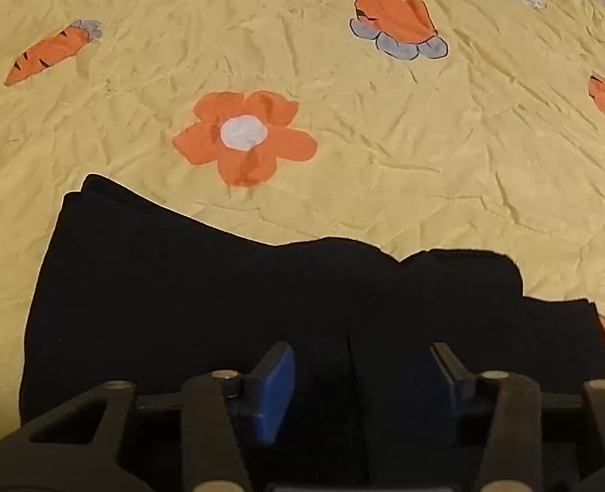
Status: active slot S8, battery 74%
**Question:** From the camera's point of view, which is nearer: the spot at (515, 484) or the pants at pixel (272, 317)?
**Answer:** the spot at (515, 484)

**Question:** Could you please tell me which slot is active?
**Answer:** Slot S8 is active.

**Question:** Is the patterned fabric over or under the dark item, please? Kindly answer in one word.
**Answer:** Under

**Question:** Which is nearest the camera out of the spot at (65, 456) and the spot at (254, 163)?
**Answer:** the spot at (65, 456)

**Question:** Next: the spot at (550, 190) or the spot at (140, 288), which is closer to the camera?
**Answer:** the spot at (140, 288)

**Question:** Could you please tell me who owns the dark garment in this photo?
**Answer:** I'm sorry, but the photo doesn't show who owns it.

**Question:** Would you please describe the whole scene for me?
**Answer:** A dark piece of folded clothing lies on a wrinkled yellow fabric printed with orange flowers and carrots. Two dark gripper fingers with blue-tinted inner pads reach in from the bottom of the view.

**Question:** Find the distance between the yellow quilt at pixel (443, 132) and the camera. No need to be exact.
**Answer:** 15 inches

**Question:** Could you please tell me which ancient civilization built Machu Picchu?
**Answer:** Machu Picchu was built by the Inca civilization in the fifteenth century.

